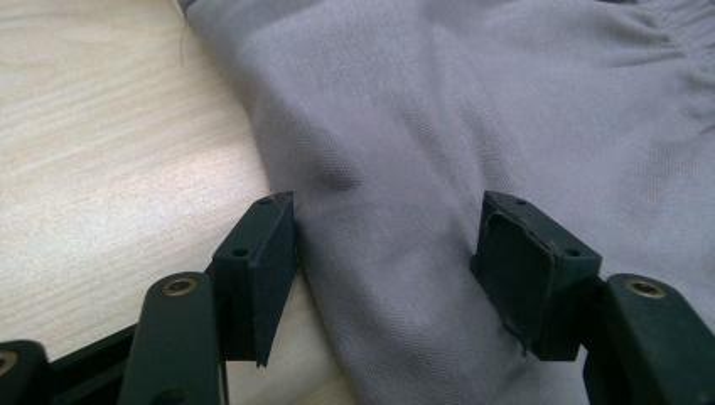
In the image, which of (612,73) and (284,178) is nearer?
(284,178)

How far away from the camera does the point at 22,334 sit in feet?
0.29

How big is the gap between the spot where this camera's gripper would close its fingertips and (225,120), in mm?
66

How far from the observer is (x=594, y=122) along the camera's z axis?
0.436 ft

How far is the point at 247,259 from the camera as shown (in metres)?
0.07

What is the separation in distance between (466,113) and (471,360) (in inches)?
2.88

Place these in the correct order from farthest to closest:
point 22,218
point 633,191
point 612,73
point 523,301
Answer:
point 612,73, point 633,191, point 22,218, point 523,301

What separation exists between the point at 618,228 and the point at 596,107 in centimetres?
5.4

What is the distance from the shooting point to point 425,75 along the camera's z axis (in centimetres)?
11.3

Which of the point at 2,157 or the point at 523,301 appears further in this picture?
the point at 2,157

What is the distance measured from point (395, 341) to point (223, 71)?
106mm

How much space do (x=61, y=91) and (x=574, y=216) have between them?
0.555ft

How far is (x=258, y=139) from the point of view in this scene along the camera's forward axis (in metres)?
0.11

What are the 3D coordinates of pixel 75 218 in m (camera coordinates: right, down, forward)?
(-0.080, 0.004, 0.103)

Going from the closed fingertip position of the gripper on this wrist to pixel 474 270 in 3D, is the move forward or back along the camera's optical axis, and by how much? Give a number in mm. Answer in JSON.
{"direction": "back", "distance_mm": 18}

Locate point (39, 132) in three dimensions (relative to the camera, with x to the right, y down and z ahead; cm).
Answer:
(-9.7, -2.1, 11.1)

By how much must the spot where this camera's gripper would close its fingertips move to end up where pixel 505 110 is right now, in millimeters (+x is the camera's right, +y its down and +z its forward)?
(42, -40, 14)

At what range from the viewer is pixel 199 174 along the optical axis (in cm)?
11.4

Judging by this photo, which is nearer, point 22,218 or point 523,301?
point 523,301

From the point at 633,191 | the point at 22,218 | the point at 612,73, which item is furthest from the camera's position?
the point at 612,73

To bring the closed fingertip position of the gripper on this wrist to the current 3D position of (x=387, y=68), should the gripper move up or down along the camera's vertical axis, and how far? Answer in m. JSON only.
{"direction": "up", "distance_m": 0.047}

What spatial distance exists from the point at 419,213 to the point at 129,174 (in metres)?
0.09

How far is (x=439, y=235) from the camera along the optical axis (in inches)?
3.79

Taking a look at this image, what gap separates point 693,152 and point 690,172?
0.02 metres

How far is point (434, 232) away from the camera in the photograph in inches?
3.78

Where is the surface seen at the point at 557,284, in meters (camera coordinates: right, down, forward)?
(0.040, 0.016, 0.072)

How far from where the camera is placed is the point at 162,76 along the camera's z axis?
12.6cm
